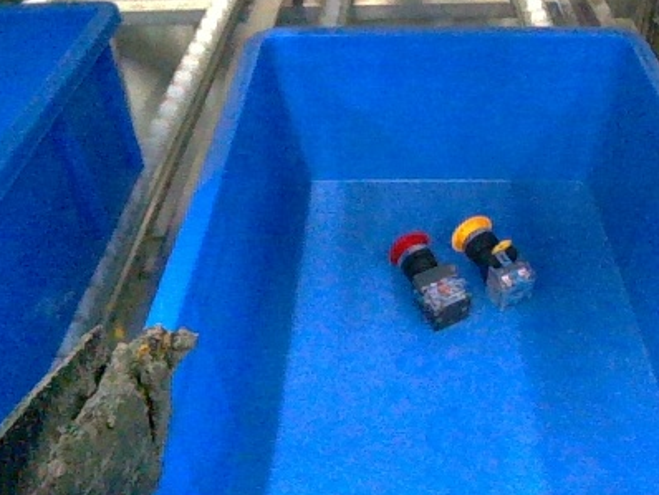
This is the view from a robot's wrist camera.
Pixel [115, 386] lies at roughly 89 mm from the camera.
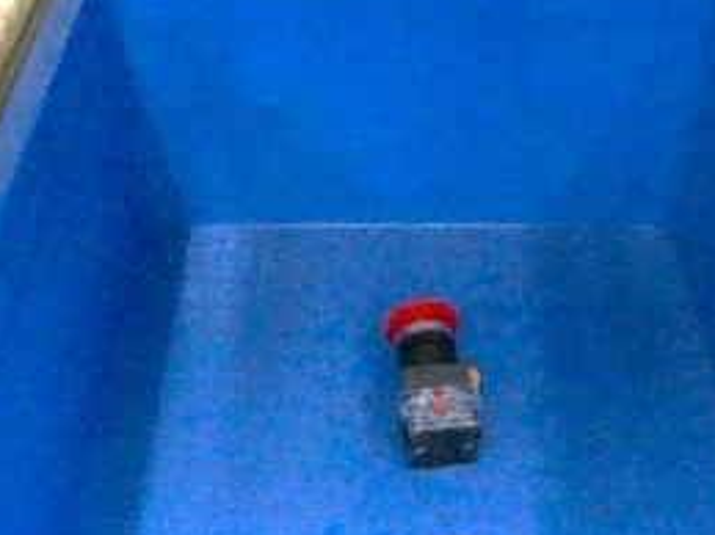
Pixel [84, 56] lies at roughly 569 mm from the camera.
